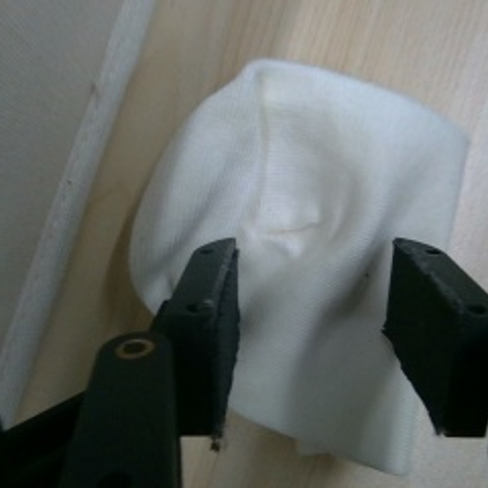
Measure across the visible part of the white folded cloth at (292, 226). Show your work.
Actual span ≈ 7.9 cm
Opposite edges: (256, 421), (322, 69)
Span in pixels = √((322 - 256)² + (421 - 69)²) = 358 px
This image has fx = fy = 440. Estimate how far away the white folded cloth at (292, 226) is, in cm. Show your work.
Depth = focal length × actual span / span in pixels = 440 × 7.9 / 358 = 9.7 cm
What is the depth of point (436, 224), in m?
0.115
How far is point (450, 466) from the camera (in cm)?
12.0
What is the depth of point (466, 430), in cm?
7.2
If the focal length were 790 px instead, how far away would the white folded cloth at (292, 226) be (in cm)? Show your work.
Depth = focal length × actual span / span in pixels = 790 × 7.9 / 358 = 17.4 cm
